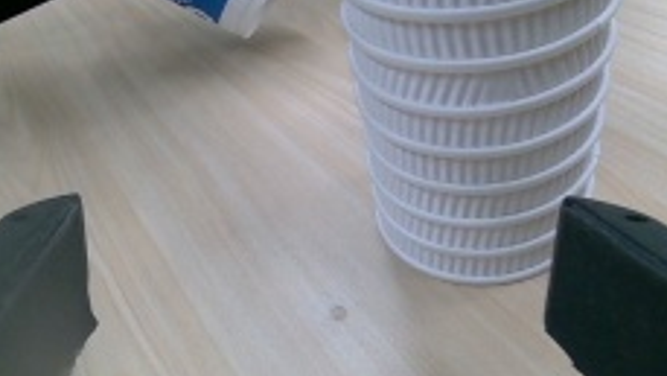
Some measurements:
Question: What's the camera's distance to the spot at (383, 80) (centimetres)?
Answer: 18.9 cm

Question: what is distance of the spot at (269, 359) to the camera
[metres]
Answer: 0.220 m

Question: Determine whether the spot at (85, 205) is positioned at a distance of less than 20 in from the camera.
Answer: Yes

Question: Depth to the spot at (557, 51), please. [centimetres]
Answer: 17.0 cm

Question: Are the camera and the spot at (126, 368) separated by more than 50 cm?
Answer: No

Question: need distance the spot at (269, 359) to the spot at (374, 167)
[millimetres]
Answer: 77 mm

